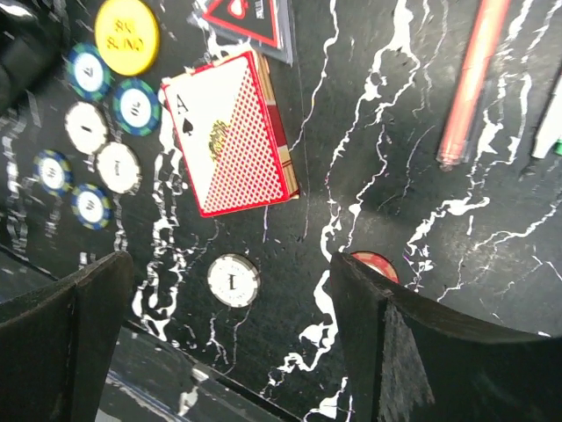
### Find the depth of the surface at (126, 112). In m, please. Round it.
Around 0.27 meters.

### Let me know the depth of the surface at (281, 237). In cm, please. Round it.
Looks like 26 centimeters.

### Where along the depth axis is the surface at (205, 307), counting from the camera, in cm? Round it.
The surface at (205, 307) sits about 30 centimeters away.

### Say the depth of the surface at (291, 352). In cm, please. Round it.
Somewhere near 28 centimeters.

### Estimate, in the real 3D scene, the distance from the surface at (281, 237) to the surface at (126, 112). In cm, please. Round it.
Looks like 15 centimeters.

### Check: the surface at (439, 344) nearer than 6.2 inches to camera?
yes

